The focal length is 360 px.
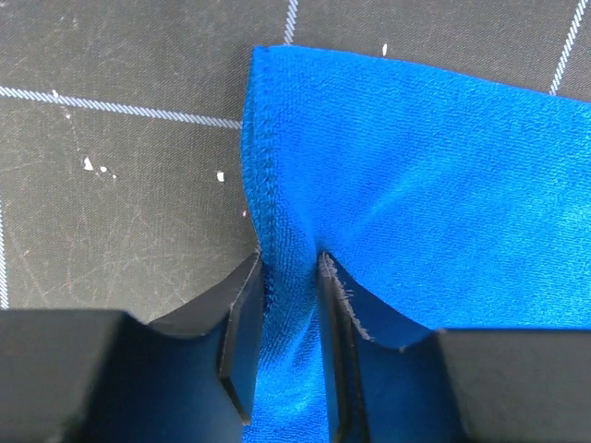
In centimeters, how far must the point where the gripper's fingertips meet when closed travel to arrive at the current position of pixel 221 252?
2.9

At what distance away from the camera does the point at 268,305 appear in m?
0.136

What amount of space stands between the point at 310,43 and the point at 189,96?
4.8cm

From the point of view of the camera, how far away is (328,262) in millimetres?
132

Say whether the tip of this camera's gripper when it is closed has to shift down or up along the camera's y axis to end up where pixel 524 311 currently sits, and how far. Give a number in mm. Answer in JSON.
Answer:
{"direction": "down", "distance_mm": 21}

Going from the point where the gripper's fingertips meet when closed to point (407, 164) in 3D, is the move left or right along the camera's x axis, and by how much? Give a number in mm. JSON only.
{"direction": "right", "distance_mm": 44}

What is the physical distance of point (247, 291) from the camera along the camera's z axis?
101 millimetres

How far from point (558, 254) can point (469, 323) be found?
0.046 meters

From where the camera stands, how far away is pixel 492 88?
0.438 feet

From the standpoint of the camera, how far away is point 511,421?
29 mm

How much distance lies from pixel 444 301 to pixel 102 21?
0.167 meters

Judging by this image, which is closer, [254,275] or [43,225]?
[254,275]

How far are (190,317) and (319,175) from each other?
7.2cm

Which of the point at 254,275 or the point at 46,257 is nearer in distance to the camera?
the point at 254,275

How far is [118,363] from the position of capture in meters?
0.035

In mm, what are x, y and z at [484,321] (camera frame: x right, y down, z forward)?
(81, 43, 155)

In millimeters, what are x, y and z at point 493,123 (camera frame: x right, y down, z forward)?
(73, -36, 133)

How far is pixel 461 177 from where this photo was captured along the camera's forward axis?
138 millimetres

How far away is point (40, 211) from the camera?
0.463ft

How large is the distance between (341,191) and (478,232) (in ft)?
0.194

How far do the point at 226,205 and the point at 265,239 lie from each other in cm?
2.6

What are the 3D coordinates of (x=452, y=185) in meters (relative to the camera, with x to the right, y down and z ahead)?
(0.060, -0.013, 0.138)

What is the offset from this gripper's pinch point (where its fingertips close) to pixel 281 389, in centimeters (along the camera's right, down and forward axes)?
(-0.4, 5.2, 0.0)

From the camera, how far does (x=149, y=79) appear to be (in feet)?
0.426
